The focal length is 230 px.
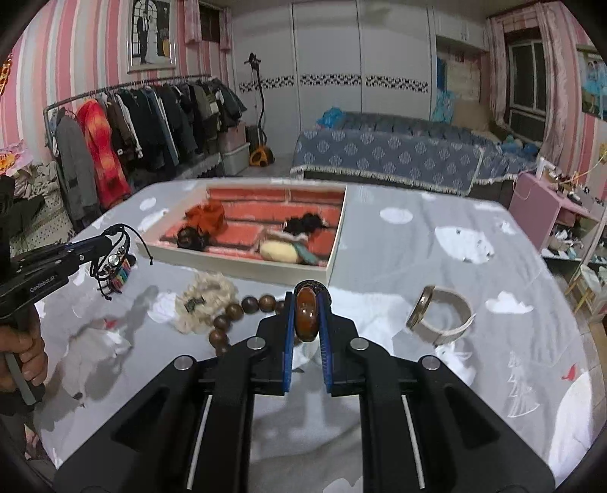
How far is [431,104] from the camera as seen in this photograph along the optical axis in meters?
2.560

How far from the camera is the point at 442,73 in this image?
7.438ft

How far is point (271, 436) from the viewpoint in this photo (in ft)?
0.448

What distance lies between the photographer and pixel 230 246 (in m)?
0.358

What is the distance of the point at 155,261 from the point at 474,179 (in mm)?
1766

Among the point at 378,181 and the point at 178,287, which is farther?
the point at 378,181

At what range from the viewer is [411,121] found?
2.613m

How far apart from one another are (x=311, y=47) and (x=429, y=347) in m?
3.679

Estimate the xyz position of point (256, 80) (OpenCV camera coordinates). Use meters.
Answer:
(-0.716, -2.477, 2.931)

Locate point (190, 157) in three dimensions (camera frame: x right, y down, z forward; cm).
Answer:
(-114.3, -84.5, 207.0)

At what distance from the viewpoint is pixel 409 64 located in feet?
7.572

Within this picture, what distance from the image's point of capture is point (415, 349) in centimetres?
19.3

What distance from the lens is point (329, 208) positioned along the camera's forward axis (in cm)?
43.6

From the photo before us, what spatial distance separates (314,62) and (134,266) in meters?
3.505

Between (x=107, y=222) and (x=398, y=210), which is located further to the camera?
(x=107, y=222)

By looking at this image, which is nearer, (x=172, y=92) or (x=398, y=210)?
(x=398, y=210)

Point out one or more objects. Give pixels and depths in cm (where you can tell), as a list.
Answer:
- white-and-silver cuff [439, 315]: 22.0 cm
- brown amber-like bangle [307, 315]
- red-lined tray [243, 266]: 28.1 cm
- cream fluffy scrunchie [205, 302]: 24.7 cm

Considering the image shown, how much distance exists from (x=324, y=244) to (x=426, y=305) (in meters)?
0.177
